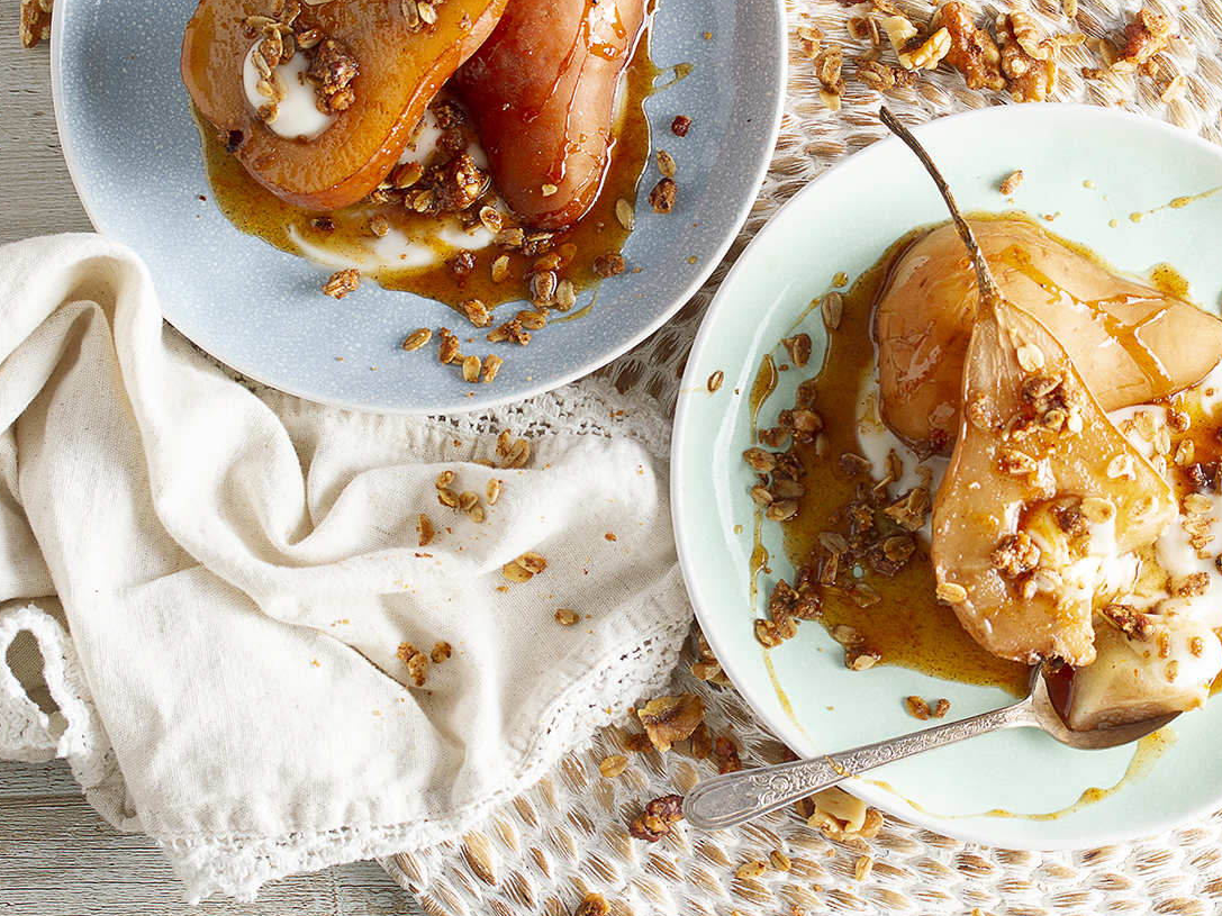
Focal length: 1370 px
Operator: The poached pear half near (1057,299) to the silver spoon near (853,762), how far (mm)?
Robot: 141 mm
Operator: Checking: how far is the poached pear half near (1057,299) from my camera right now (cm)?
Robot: 37.4 cm
